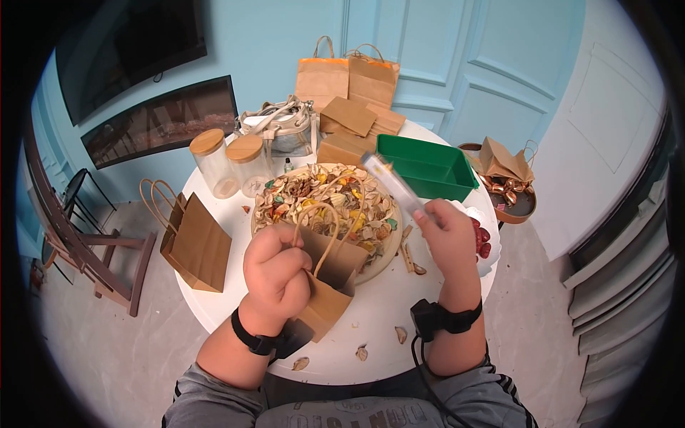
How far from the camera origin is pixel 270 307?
0.180m

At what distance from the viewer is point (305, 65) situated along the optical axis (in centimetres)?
70.9

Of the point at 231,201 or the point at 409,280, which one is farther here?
the point at 231,201

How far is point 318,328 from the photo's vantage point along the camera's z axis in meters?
0.265

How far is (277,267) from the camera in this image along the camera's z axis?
18.3 centimetres

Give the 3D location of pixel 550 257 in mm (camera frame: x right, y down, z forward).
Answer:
(1351, 360, 975)

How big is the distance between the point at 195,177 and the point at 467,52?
113.8cm

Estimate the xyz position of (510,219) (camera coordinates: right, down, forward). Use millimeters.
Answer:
(639, 63, 700)

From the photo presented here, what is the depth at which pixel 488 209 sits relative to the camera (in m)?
0.506

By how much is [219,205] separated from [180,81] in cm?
63.8

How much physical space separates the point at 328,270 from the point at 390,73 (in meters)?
0.633

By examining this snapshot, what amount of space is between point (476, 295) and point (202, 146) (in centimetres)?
54.6

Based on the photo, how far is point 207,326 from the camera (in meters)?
0.285

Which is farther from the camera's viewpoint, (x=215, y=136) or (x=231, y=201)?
(x=231, y=201)

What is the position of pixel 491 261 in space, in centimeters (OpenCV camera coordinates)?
(29.3, 11.9, 37.2)

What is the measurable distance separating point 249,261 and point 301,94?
0.737 meters

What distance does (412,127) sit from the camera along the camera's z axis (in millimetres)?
731

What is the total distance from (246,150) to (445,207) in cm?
37.8

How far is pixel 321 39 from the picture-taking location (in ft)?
2.083

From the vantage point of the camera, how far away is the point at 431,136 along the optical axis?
70.6 cm
